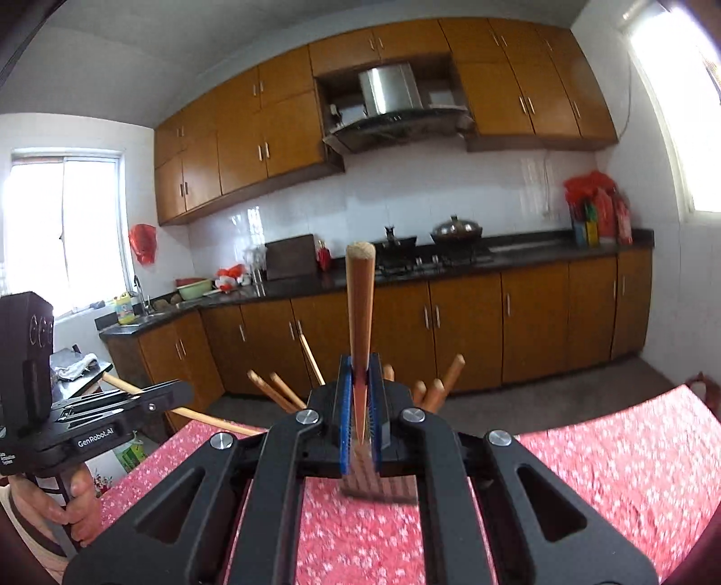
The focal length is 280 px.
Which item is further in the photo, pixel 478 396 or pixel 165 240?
pixel 165 240

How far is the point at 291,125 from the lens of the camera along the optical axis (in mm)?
1473

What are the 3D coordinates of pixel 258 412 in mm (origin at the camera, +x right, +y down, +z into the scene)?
(-664, 784, 1618)

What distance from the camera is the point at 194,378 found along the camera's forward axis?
1553mm

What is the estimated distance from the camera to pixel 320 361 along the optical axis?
61.27 inches

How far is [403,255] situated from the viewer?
5.098 ft

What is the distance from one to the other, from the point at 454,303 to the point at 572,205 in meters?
1.190

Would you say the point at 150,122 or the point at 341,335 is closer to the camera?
the point at 341,335

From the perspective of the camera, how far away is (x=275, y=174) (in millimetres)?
1568

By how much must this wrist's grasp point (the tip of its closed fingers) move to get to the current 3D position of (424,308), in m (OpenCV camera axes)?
(0.321, 0.042, 1.232)

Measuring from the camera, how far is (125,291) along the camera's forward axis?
1609mm

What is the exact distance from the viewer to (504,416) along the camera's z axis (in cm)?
117.9

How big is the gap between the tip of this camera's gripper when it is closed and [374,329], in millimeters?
1322

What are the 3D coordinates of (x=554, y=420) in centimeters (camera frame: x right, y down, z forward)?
(95.4, 62.6, 101.3)

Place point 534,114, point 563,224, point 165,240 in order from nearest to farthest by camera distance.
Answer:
point 534,114 → point 563,224 → point 165,240

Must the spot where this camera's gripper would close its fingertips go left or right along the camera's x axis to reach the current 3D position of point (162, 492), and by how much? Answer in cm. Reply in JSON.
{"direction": "left", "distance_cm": 4.8}

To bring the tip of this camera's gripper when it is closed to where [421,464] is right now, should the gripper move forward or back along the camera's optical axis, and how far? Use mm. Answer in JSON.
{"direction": "back", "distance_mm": 69}

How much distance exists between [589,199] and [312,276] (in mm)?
1974

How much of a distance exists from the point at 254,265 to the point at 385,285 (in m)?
1.147

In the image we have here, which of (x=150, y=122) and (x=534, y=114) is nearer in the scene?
(x=534, y=114)

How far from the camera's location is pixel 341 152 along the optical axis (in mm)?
1705

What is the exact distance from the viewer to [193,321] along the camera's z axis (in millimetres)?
1640

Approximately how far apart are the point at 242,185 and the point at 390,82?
1163mm

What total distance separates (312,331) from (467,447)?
149.3 centimetres

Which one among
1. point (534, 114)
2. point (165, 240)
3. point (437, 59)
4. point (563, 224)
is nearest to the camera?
point (534, 114)

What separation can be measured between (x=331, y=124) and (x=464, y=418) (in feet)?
6.387

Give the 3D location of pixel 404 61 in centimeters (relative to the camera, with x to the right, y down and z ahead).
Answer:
(27.8, -144.8, 127.7)
